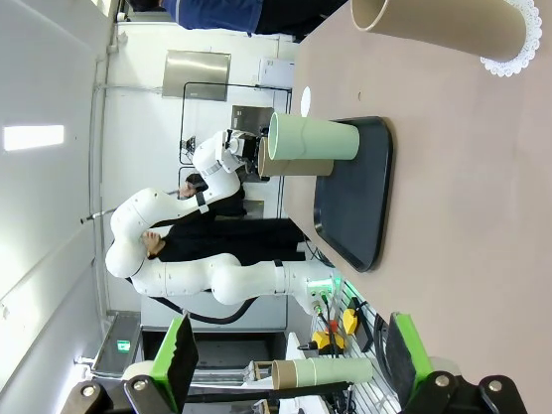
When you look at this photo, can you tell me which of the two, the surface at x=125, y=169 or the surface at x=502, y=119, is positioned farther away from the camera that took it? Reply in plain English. The surface at x=125, y=169 is more distant.
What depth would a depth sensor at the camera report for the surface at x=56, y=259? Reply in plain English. Its depth is about 2.69 metres.
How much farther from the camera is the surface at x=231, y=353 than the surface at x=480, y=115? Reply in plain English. 4.13 metres.
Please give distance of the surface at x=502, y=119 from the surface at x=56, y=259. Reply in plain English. I get 3.24 metres.
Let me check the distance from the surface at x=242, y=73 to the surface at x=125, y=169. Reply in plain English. About 1.72 metres, straight-line.
